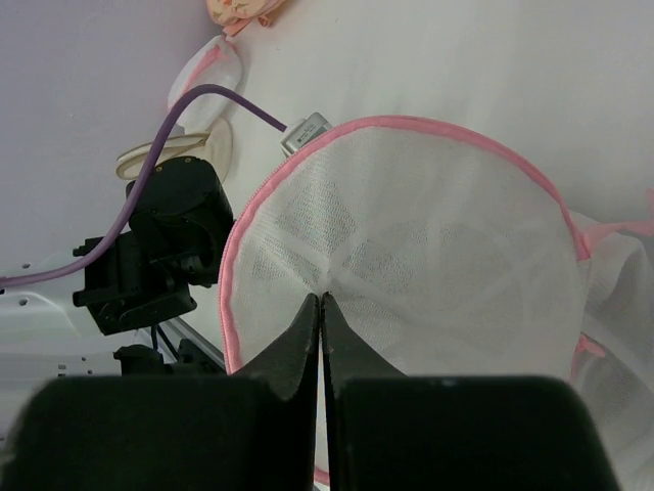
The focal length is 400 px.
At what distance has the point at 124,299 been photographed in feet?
0.939

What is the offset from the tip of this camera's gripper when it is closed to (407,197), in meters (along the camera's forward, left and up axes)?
(0.002, -0.033, 0.039)

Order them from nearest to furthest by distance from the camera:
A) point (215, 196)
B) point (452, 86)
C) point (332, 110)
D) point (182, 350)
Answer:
point (215, 196) < point (452, 86) < point (332, 110) < point (182, 350)

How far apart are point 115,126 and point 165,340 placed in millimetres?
400

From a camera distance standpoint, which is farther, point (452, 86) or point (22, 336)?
point (452, 86)

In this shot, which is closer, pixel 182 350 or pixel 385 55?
pixel 385 55

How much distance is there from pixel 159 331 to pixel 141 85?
45.7 centimetres

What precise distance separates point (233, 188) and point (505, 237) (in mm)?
546

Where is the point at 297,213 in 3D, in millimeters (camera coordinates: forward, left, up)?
(142, 10, 12)

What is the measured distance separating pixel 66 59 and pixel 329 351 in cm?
78.7

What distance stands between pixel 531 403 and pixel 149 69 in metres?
0.867

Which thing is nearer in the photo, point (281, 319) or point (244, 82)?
point (281, 319)

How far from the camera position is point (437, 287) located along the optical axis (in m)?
0.158

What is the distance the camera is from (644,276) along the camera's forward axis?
0.850 feet

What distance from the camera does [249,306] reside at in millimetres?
145

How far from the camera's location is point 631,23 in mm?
290

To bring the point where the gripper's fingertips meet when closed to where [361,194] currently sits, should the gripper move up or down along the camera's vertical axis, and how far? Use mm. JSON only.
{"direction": "up", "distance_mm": 39}

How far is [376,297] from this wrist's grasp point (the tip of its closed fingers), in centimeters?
2.2

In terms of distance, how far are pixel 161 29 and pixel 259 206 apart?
0.777 metres

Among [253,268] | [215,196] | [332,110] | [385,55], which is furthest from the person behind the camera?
[332,110]

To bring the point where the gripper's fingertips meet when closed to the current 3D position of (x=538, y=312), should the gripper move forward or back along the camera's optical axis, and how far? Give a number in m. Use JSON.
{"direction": "forward", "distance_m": 0.024}

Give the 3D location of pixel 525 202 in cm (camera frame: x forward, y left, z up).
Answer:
(16.3, -8.2, 1.8)

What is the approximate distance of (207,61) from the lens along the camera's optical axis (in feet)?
2.114

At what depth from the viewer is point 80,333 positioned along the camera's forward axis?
0.322 m

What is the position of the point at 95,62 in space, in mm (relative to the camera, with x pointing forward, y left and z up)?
(687, 399, 319)

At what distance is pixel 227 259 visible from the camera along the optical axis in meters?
0.142

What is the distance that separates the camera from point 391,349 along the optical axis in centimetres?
15.5
